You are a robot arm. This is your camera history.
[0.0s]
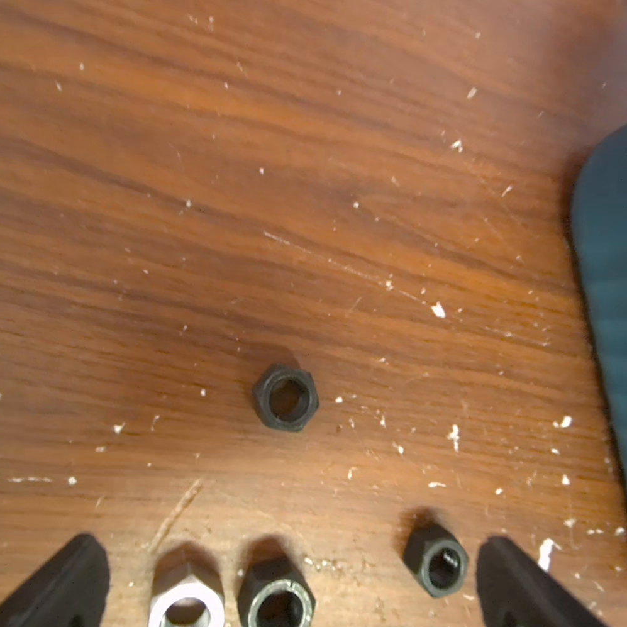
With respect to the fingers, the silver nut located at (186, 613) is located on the left.
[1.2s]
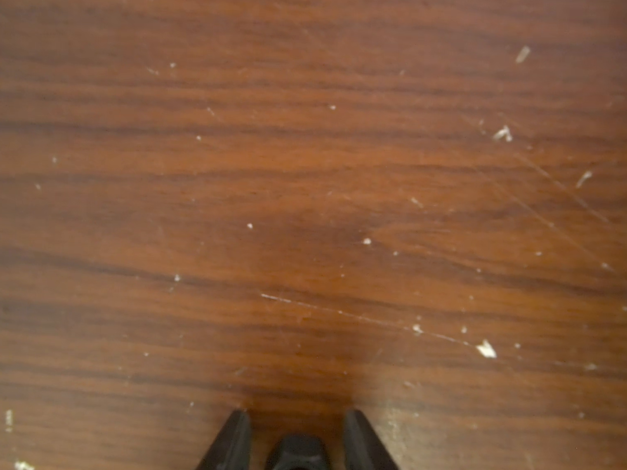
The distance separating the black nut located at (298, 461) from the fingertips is 14 mm.
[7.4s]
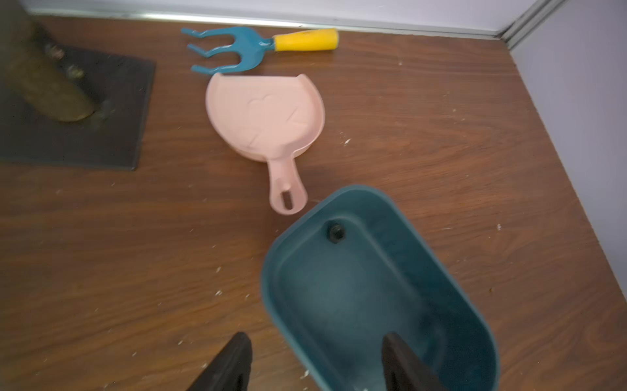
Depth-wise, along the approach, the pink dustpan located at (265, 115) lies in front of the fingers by 261 mm.
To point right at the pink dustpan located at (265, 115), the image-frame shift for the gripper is up.
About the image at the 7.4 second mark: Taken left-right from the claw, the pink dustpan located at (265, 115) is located 67 mm left.
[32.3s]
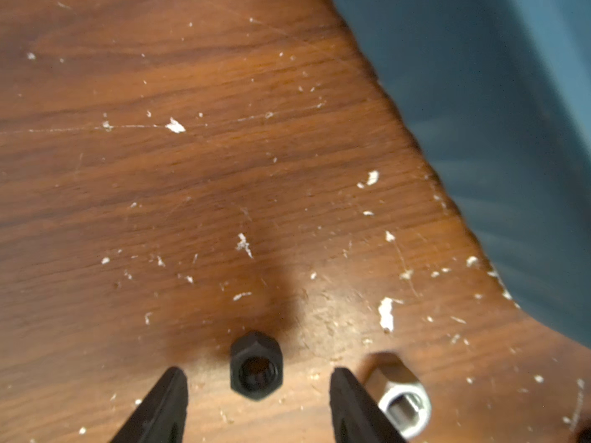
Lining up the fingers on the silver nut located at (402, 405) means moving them 62 mm right and 34 mm down.
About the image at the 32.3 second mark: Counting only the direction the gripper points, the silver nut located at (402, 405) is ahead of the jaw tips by 10 mm.
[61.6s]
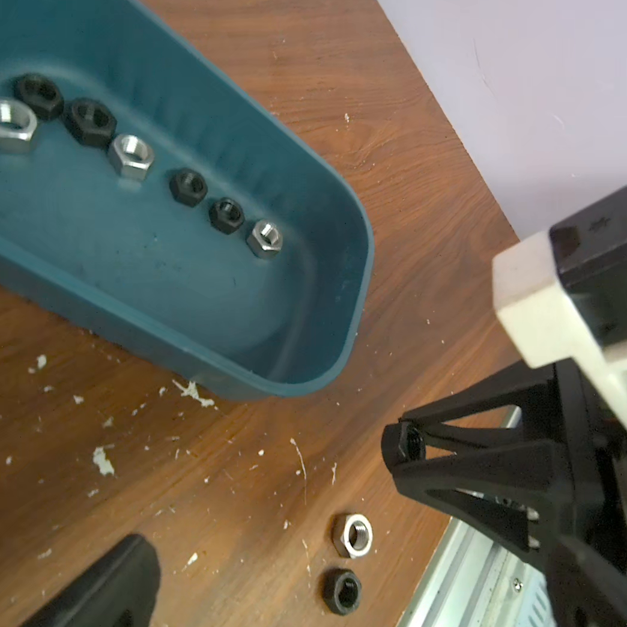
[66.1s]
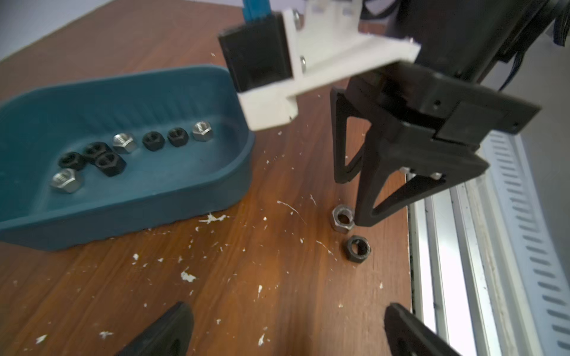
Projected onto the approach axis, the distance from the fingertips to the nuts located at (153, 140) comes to 192 mm.
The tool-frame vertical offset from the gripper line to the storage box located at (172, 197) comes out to 13 mm up.
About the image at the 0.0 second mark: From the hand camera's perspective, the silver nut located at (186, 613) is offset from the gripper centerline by 62 mm down.
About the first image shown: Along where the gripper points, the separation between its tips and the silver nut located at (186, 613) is 21 mm.
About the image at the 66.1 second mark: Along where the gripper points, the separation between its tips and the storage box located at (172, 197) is 81 mm.
